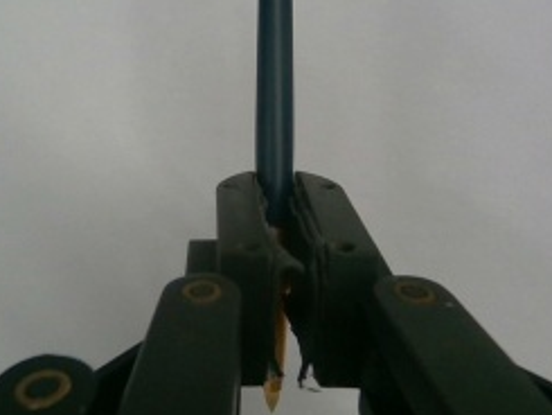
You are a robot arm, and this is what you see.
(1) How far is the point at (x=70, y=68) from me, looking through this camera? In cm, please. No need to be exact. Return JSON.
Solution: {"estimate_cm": 17}
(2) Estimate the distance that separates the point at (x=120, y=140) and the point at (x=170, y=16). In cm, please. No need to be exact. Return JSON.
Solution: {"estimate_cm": 5}
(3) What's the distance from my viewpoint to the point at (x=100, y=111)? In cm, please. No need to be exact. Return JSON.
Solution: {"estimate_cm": 17}
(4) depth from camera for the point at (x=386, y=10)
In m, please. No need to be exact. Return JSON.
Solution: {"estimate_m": 0.18}
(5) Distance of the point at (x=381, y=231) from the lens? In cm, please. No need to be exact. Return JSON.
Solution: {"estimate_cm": 17}
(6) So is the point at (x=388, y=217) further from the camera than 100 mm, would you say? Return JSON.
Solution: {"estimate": true}
